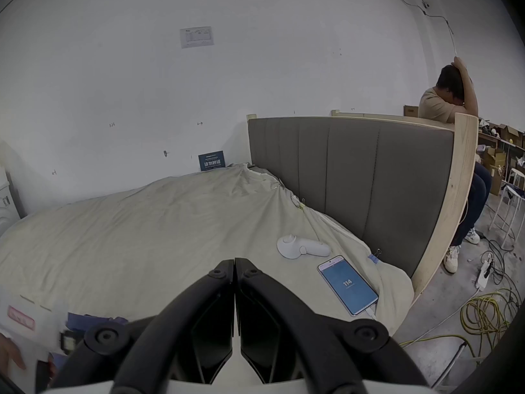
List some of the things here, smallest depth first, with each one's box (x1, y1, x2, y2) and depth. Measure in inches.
smartphone: [318, 255, 378, 316]; 10.8 in
grey upholstered headboard: [248, 117, 454, 277]; 11.5 in
white handheld device: [277, 234, 331, 259]; 16.3 in

